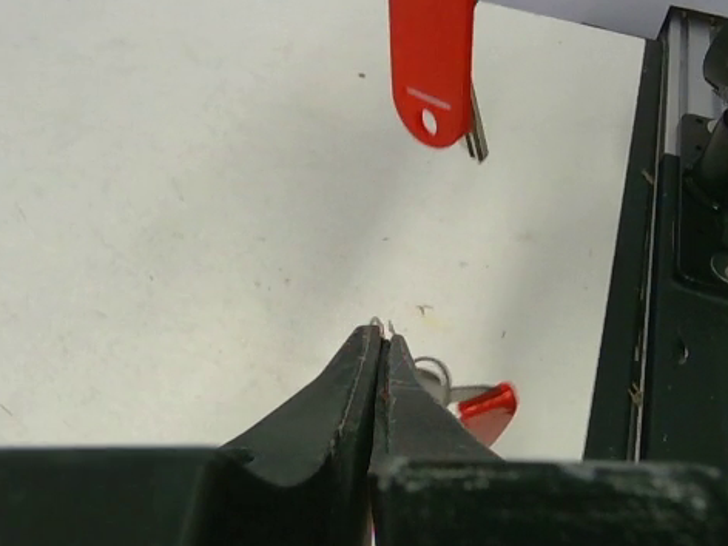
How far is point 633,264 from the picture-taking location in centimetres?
39.5

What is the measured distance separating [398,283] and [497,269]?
0.066 m

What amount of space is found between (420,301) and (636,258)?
0.156 metres

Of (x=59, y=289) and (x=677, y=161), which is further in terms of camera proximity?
(x=677, y=161)

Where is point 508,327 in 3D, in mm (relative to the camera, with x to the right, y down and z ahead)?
(86, 33, 357)

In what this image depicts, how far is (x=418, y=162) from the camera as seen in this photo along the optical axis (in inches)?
17.90

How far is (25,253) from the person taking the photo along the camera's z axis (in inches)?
15.17

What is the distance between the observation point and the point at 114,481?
3.3 centimetres

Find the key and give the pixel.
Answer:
(432, 28)

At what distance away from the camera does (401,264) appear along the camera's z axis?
0.387m

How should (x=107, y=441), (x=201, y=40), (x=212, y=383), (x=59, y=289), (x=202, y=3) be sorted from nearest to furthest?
(x=107, y=441) < (x=212, y=383) < (x=59, y=289) < (x=201, y=40) < (x=202, y=3)

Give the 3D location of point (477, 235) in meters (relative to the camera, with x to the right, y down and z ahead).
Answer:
(0.077, -0.026, 0.407)

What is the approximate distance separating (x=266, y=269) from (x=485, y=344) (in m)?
0.142

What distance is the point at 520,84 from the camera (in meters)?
0.533

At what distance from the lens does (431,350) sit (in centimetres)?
34.4

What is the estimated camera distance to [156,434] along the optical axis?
1.011 ft

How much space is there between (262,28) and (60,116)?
0.204m

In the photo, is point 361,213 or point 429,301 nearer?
point 429,301

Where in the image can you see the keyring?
(483, 398)
